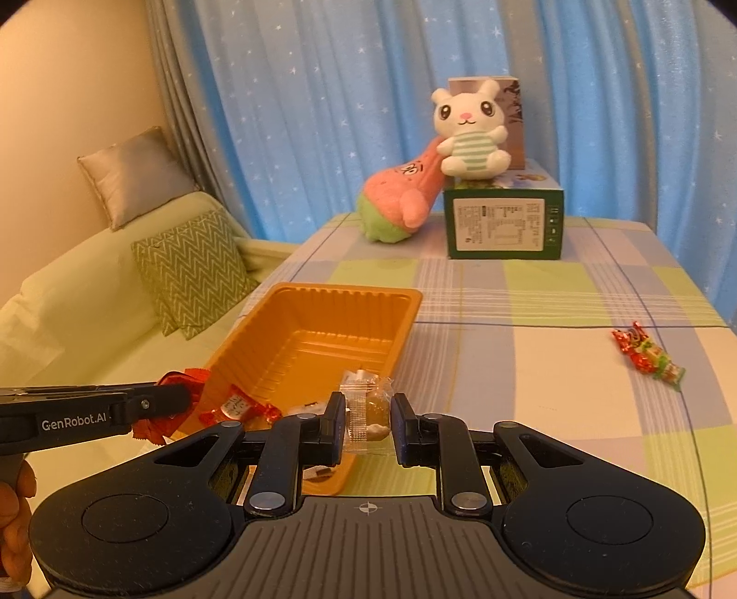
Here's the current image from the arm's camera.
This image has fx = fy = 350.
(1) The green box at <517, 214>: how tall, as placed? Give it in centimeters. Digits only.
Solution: 12.7
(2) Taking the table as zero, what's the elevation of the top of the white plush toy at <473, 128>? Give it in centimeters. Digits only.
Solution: 27.2
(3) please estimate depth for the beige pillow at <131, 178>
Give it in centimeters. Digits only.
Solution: 107.4
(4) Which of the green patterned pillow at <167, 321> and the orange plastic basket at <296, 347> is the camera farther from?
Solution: green patterned pillow
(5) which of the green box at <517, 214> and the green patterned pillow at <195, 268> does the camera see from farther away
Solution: green patterned pillow
